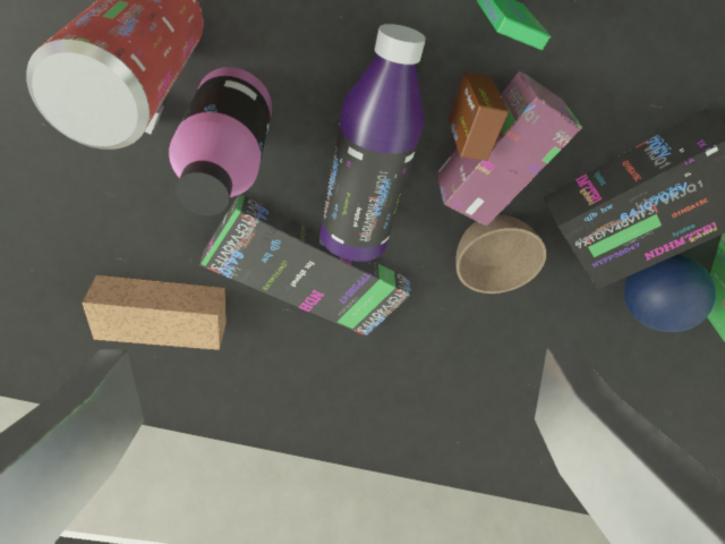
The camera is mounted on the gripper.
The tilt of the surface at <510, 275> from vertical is 15°.
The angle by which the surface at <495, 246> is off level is 0°.
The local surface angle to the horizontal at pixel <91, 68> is 0°.
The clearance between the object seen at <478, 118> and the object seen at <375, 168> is 26 millimeters.
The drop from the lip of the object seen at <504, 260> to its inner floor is 28 millimeters.
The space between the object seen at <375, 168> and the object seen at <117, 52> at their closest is 101 millimeters.
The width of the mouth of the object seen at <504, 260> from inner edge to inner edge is 75 millimeters.
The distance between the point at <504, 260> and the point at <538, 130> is 166 millimeters.
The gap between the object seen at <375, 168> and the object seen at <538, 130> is 32 millimeters.
